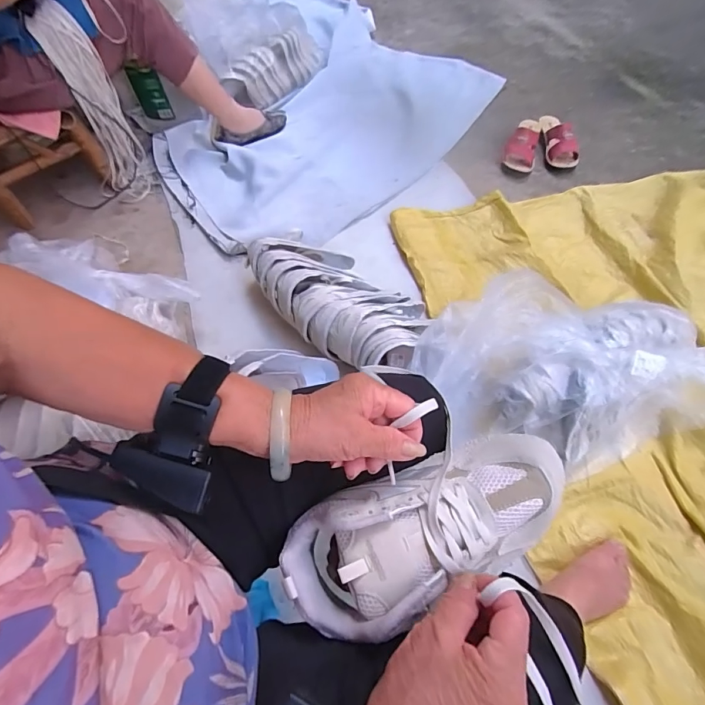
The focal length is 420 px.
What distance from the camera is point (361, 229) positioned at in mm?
1078

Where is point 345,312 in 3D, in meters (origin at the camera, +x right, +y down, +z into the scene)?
(-0.013, -0.073, 0.783)

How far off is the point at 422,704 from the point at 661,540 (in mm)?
681

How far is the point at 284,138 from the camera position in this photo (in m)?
1.254

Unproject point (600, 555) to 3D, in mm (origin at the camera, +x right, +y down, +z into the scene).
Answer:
(386, 316, 661)

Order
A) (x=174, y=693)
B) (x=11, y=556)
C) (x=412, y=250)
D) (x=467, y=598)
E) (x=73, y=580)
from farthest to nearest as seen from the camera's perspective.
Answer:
(x=412, y=250) > (x=467, y=598) > (x=174, y=693) > (x=73, y=580) > (x=11, y=556)

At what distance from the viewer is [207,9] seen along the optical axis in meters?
1.372

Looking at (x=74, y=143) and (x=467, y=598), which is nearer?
(x=467, y=598)

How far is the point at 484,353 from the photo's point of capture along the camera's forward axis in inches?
25.97

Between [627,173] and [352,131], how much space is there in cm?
79.4

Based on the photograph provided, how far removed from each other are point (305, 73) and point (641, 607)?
160.9 centimetres

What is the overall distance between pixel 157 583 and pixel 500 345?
0.546 m

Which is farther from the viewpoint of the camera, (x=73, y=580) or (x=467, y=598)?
(x=467, y=598)

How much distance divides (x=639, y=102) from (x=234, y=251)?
4.612 feet

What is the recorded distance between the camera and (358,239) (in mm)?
1058

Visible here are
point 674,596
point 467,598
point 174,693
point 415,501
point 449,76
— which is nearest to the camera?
point 174,693

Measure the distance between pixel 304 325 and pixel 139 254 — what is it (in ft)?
1.758

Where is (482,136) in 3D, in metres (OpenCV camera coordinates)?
(0.392, -0.651, 1.284)

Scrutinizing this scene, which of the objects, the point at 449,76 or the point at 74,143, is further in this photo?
the point at 449,76

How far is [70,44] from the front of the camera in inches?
36.88

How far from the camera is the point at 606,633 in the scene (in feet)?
2.097

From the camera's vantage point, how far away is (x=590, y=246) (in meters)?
1.033

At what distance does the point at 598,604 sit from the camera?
25.11 inches
